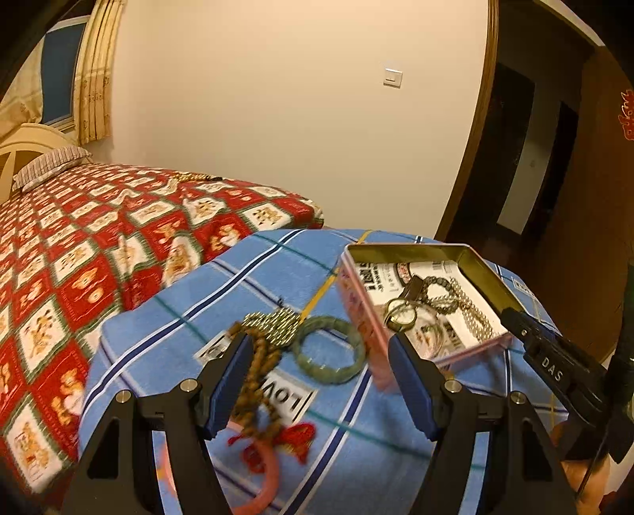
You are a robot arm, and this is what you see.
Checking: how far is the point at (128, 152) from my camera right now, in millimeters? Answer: 1412
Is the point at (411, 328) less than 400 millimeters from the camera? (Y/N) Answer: Y
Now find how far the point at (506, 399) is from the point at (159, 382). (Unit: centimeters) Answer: 20.6
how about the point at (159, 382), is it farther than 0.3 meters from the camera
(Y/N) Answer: N
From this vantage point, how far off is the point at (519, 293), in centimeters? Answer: 30.6
